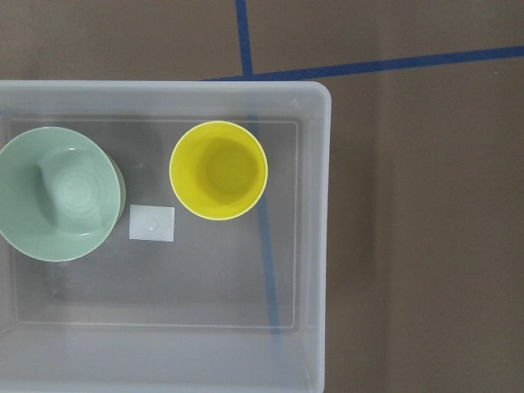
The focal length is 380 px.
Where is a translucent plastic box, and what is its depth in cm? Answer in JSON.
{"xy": [316, 246], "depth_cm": 29.8}
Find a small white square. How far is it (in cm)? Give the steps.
Position in the image: (153, 223)
Edge pixels: (128, 222), (174, 224)
Size in pixels = √((174 − 128)² + (224 − 222)²) = 46 px
Physical size ≈ 4.7 cm
Depth = focal length × physical size / size in pixels = 380 × 4.7 / 46 = 38.8 cm
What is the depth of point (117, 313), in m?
0.393
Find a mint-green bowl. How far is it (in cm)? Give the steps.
Position in the image: (60, 191)
Edge pixels: (63, 128), (63, 261)
Size in pixels = 261 − 128 = 133 px
Physical size ≈ 12.2 cm
Depth = focal length × physical size / size in pixels = 380 × 12.2 / 133 = 34.9 cm
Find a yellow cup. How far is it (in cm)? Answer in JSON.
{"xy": [219, 169], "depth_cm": 38.0}
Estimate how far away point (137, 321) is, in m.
0.393
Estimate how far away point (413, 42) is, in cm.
36.9
